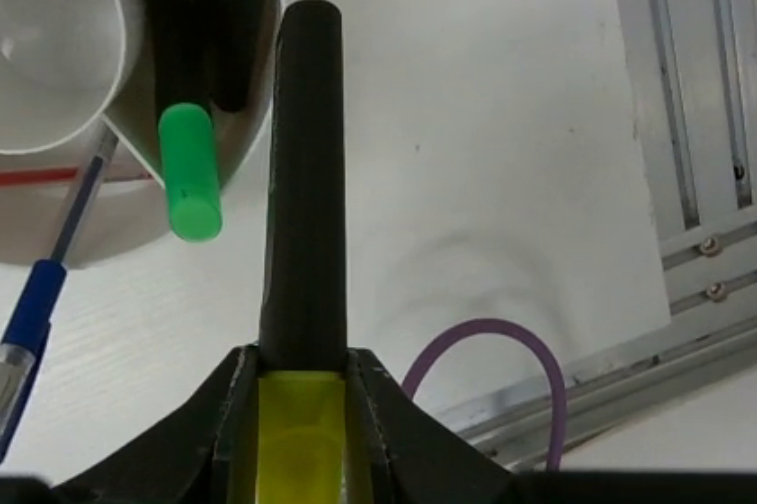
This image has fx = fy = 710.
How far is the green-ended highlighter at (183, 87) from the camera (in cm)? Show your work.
Real size ≈ 1.5 cm
Opposite edges: (154, 91), (206, 85)
Apparent size = √((206 - 154)² + (91 - 85)²) = 52 px
Distance = focal length · real size / apparent size = 710 · 1.5 / 52 = 20.5 cm
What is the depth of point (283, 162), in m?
0.145
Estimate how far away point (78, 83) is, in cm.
26.5
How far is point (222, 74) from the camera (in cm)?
23.3
